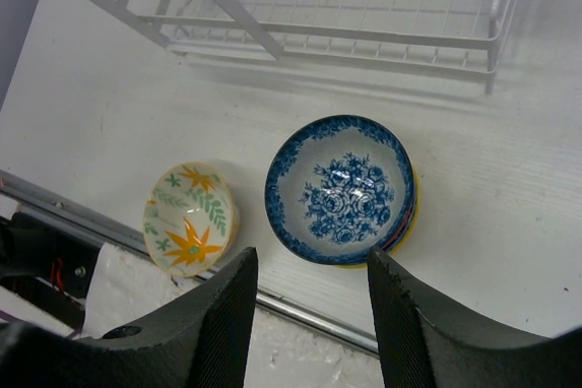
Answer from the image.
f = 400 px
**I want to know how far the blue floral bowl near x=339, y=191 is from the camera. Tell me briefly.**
The camera is 34.1 cm from the blue floral bowl.

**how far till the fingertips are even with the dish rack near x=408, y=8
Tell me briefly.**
Roughly 32.8 cm.

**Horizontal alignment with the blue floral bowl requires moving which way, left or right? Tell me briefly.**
right

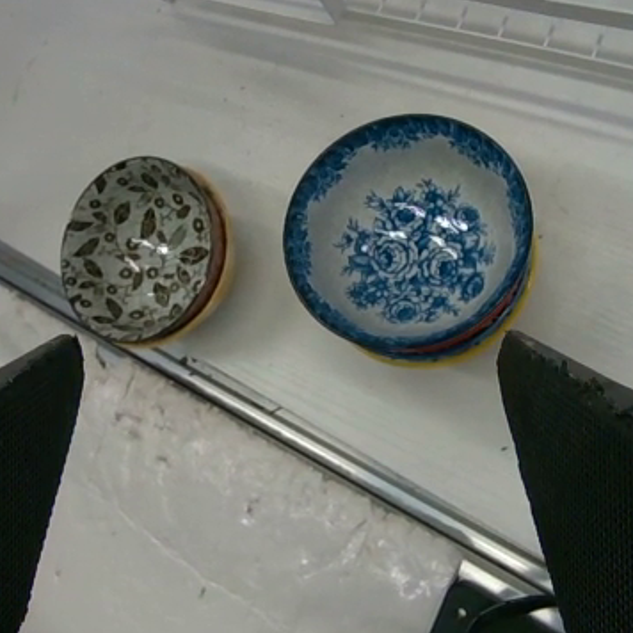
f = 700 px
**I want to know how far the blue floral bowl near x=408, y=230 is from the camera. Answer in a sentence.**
The camera is 36.6 cm from the blue floral bowl near x=408, y=230.

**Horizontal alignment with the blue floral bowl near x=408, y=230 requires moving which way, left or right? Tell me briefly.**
right

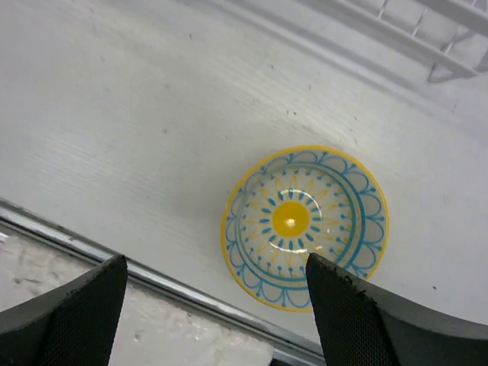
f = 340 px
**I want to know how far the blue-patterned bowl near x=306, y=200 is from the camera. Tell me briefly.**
The camera is 28.7 cm from the blue-patterned bowl.

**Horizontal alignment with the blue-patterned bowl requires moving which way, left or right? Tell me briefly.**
right

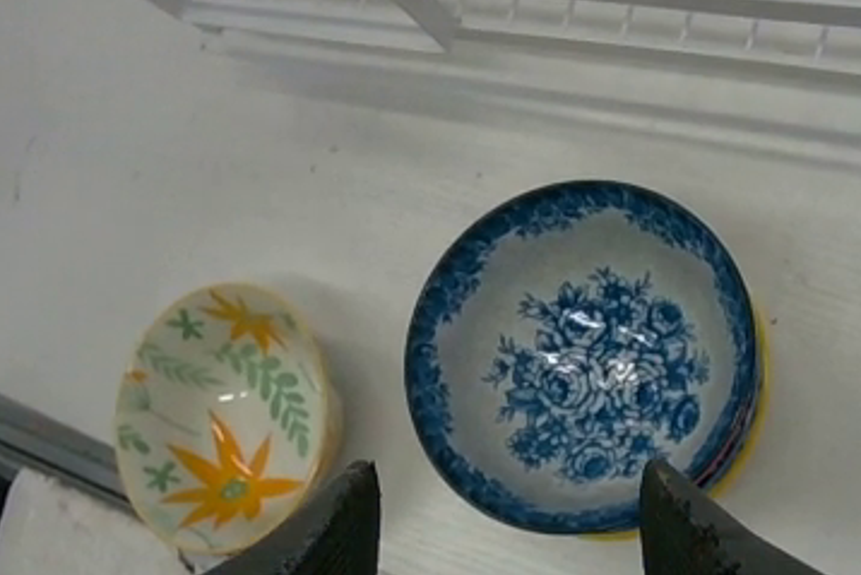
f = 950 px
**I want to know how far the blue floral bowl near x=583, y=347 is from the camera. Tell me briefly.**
The camera is 34.2 cm from the blue floral bowl.

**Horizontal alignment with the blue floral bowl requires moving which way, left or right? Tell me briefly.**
right

